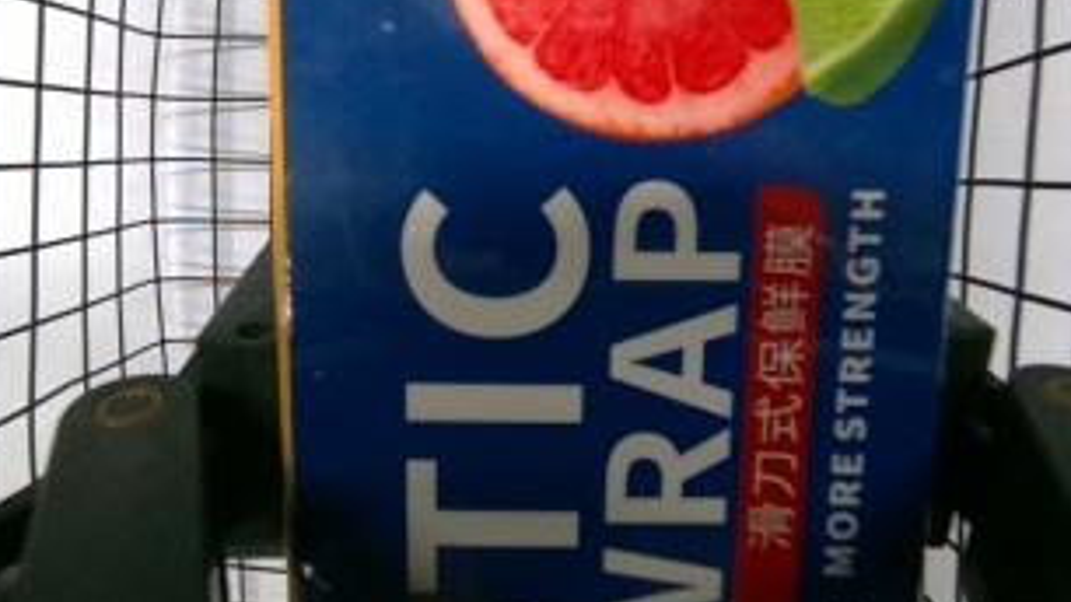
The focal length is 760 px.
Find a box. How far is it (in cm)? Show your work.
Pixel: (610, 218)
Opposite edges: (274, 203), (953, 203)
Apparent size = 953 − 274 = 679 px
Physical size ≈ 4.7 cm
Distance = focal length × physical size ÷ apparent size = 760 × 4.7 ÷ 679 = 5.3 cm
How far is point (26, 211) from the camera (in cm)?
17.7
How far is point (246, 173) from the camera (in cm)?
16.6
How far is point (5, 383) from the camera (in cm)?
18.0
